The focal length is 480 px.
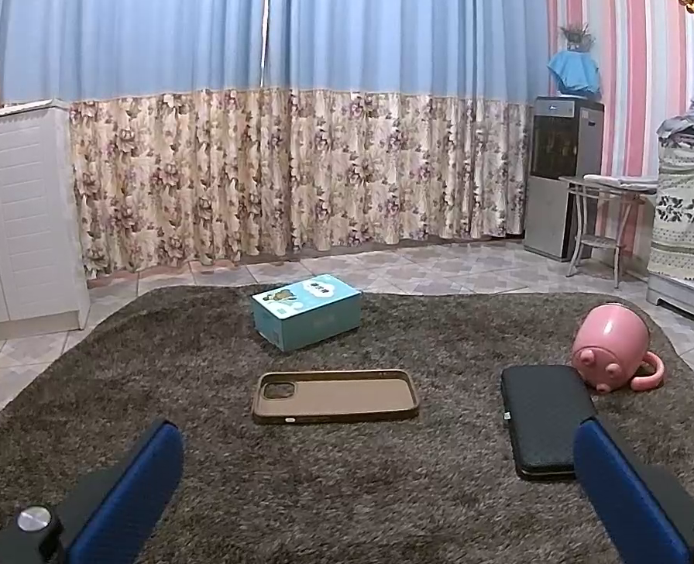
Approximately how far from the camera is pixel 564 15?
268.8 cm

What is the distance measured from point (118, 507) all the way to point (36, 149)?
188.9cm

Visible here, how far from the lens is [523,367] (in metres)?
0.446

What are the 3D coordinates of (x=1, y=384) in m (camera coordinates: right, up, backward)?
(-1.196, -0.350, -1.302)

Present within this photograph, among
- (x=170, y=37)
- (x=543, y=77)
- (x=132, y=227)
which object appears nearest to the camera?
(x=170, y=37)

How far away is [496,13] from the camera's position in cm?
264.8

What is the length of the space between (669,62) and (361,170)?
195.3 cm

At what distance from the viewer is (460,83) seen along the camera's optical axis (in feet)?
8.932

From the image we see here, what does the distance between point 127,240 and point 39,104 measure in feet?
3.221

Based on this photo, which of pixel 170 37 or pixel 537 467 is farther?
pixel 170 37

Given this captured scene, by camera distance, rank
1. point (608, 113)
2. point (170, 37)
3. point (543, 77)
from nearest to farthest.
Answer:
point (170, 37)
point (608, 113)
point (543, 77)

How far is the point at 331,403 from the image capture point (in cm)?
42.8

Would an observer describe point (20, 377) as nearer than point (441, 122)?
Yes

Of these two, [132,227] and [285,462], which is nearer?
[285,462]

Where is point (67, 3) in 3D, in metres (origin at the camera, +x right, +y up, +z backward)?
(-1.405, 1.362, -1.768)

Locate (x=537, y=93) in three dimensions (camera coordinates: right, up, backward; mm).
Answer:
(1281, 1285, -2883)

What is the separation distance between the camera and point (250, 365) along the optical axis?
19.23 inches

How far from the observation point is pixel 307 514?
29.3 centimetres

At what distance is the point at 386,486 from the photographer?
318 millimetres

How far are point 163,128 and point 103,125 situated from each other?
1.055ft

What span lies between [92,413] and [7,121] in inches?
63.66

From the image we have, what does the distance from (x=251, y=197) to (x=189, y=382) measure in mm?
2149

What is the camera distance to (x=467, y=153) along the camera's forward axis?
113.04 inches
